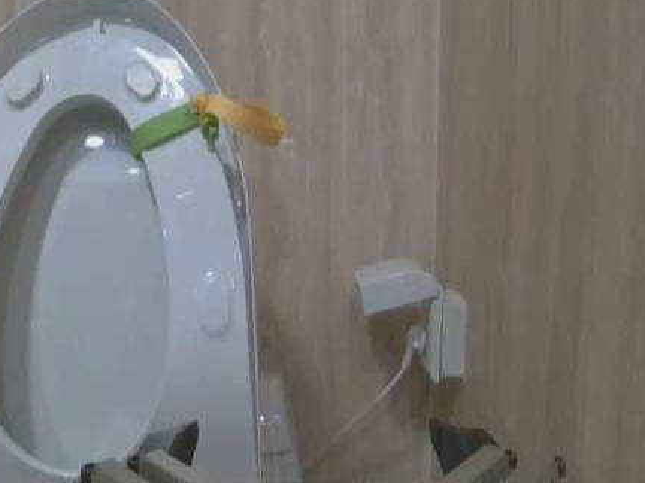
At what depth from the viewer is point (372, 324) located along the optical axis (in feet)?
2.637

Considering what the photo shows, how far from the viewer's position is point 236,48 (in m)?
0.772

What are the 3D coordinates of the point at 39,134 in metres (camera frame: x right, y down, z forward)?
(-0.313, -0.089, 0.523)

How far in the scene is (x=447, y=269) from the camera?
0.823 metres

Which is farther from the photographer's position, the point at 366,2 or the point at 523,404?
the point at 366,2

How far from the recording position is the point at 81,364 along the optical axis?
0.521 m

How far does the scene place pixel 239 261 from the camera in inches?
19.37

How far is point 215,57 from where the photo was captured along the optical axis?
77.0 centimetres

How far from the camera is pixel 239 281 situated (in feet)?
1.591

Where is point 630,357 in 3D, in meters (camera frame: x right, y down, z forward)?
(0.258, 0.073, 0.411)

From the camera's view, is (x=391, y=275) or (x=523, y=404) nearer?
(x=523, y=404)

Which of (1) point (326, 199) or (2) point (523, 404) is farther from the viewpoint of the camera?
(1) point (326, 199)

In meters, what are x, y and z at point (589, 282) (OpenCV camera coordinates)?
(0.253, 0.030, 0.469)

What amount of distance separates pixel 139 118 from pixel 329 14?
373 millimetres

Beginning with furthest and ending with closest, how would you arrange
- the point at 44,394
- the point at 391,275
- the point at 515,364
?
1. the point at 391,275
2. the point at 515,364
3. the point at 44,394

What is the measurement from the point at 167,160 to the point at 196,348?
15.6 centimetres

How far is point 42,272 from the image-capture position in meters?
0.522

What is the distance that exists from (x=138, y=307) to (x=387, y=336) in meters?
0.422

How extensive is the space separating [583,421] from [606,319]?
0.086 metres

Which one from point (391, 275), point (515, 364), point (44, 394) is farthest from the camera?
point (391, 275)

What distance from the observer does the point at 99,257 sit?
539mm

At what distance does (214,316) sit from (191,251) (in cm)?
5.9

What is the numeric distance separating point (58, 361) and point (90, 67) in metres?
0.252
